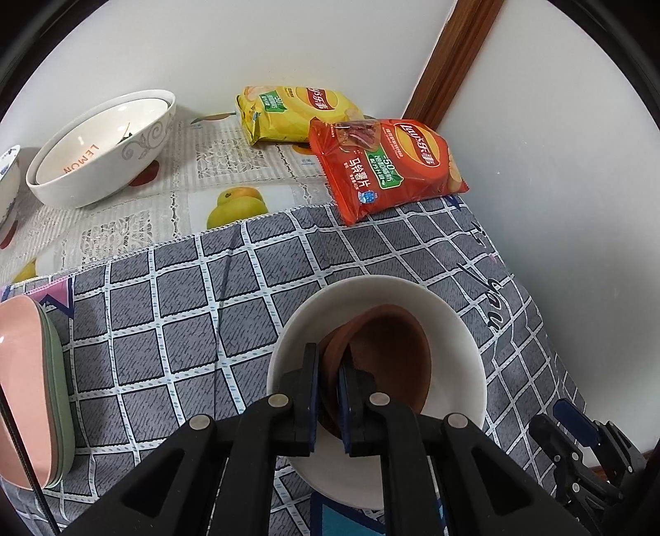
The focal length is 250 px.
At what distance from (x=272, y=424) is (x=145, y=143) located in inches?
9.34

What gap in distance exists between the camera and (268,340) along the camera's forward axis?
161mm

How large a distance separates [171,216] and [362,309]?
0.572 ft

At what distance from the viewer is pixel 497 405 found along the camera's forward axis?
0.17 metres

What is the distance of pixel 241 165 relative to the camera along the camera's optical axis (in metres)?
0.24

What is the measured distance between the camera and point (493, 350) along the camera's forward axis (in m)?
0.19

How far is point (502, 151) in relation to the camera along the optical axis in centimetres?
31.3

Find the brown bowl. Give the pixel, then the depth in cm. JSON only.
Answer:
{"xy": [392, 359], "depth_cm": 12.6}

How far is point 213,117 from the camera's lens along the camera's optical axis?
0.925 ft

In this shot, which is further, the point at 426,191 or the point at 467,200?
the point at 467,200

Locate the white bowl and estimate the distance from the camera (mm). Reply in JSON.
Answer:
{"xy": [454, 330], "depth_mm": 138}

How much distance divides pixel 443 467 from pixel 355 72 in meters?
0.49

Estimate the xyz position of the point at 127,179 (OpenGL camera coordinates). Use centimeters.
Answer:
(-18.7, 10.1, -16.9)

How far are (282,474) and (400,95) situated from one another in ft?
1.93

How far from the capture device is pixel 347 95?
1.166ft

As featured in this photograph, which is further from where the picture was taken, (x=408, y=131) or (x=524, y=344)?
(x=408, y=131)

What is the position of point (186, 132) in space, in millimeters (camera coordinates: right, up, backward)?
(-184, 205, -253)

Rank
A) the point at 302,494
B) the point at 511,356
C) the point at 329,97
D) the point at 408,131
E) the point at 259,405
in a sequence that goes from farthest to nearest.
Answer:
the point at 329,97 → the point at 408,131 → the point at 511,356 → the point at 302,494 → the point at 259,405

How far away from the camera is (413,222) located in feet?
0.84
